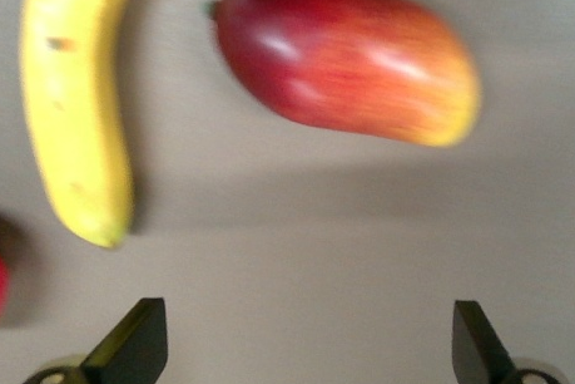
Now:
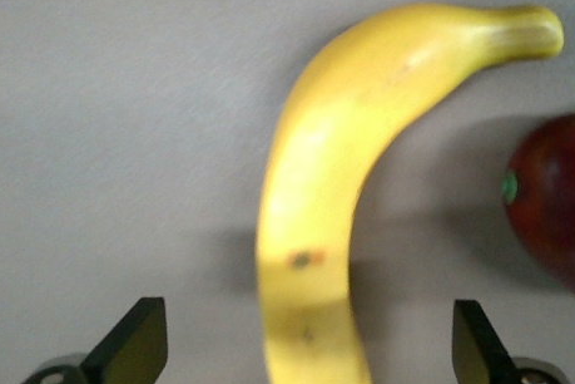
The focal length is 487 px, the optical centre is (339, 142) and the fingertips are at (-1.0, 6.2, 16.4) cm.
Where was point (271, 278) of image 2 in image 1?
[33, 55]
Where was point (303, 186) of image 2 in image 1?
out of view
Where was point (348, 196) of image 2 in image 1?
[96, 3]
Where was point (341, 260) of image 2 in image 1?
[86, 51]
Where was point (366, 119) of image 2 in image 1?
out of view
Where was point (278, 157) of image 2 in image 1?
out of view
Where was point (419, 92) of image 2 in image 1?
out of view
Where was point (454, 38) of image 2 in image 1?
out of view
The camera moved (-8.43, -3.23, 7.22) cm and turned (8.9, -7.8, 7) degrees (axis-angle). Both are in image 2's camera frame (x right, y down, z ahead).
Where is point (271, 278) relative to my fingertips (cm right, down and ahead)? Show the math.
Same point in image 1: (33, 55)
Lens distortion: small
Corrected for the turn = (33, 55) rotated by (-8.9, 7.8, -7) degrees = (118, 166)
Parallax in x = 118 - 271 = -153 px
Pixels from centre = 118 - 339 = -221 px
Depth = (focal length * move right - pixels from centre * move ahead) / parallax = (487 * (-8.43) - (-221) * 7.22) / (-153) = (-4105.41 - (-1595.62)) / (-153) = -2509.79 / (-153) = 16.4 cm
Right of the camera = (x - centre x) * depth / focal length = (271 - 339) * 16.4 / 487 = -2.3 cm
Down from the camera = (y - centre y) * depth / focal length = (278 - 142) * 16.4 / 487 = 4.6 cm
From the fingertips = (right, down, depth) - fingertips = (-2.3, 4.6, 16.4) - (-1.0, 6.2, 16.4) = (-1.3, -1.6, 0.0) cm
Is that point where the fingertips would close? maybe
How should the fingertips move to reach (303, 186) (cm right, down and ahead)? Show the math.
Same point in image 1: out of view, so can't triangulate
Estimated depth ≈ 15.3 cm
Right of the camera = (x - centre x) * depth / focal length = (303 - 339) * 15.3 / 487 = -1.1 cm
Down from the camera = (y - centre y) * depth / focal length = (186 - 142) * 15.3 / 487 = 1.4 cm
From the fingertips = (right, down, depth) - fingertips = (-1.1, 1.4, 15.3) - (-1.0, 6.2, 16.4) = (-0.1, -4.8, -1.1) cm
Is that point where the fingertips would close? no
